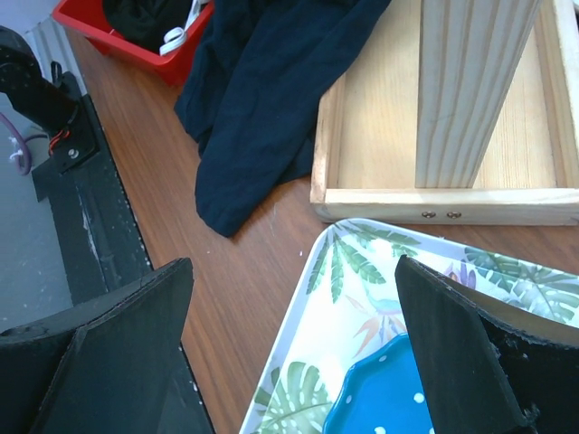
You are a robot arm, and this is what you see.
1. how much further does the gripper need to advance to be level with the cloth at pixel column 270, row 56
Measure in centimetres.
34.0
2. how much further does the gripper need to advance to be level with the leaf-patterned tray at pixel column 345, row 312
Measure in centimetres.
6.9
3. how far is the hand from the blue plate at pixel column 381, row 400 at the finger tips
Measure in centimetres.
20.7
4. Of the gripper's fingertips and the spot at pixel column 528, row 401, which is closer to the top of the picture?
the gripper's fingertips
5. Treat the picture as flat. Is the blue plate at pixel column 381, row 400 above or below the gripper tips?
below
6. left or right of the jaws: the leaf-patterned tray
right
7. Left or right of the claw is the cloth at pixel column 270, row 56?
left
